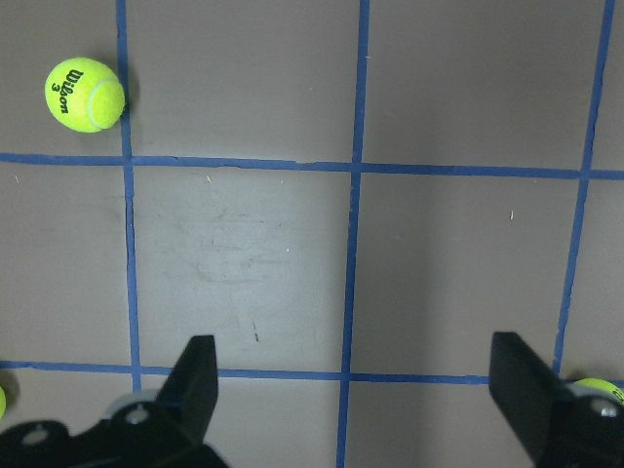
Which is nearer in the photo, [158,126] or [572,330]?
[158,126]

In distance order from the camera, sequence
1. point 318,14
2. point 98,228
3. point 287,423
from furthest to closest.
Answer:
point 287,423
point 98,228
point 318,14

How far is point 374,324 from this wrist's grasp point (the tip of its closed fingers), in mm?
357

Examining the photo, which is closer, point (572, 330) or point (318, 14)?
point (318, 14)

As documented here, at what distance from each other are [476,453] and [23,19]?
67.7 centimetres

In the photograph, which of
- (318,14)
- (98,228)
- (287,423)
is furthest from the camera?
(287,423)

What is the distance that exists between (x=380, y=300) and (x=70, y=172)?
0.356 m

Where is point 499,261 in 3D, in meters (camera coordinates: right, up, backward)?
(0.194, -0.032, -0.493)

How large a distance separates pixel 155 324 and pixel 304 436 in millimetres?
216

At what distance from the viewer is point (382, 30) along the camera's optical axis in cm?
44.8

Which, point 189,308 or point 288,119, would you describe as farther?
point 189,308

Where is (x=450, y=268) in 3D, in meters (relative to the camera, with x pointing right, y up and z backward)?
(0.142, -0.039, -0.495)

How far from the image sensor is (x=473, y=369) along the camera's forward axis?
518 millimetres

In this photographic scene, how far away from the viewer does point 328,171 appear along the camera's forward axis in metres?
0.475

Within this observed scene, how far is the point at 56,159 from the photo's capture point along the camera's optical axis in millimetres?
473

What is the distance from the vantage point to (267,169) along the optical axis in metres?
0.475

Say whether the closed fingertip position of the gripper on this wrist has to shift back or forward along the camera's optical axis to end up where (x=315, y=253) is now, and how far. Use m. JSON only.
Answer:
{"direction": "forward", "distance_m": 0.333}

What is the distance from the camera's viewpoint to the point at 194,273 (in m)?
0.497

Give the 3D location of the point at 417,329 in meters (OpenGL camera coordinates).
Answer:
(0.109, -0.108, -0.509)

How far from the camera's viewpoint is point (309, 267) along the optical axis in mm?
495

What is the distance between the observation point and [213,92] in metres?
0.460

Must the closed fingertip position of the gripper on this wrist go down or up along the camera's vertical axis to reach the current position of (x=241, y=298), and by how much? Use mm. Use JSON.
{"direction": "down", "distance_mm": 34}

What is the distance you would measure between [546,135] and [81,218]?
0.494 metres

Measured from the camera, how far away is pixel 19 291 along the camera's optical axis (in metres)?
0.501

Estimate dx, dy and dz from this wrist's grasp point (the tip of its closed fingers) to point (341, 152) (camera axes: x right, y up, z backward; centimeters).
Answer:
(1.1, 12.1, -31.2)

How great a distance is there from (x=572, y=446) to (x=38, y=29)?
1.783 ft

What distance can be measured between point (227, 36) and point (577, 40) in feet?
1.135
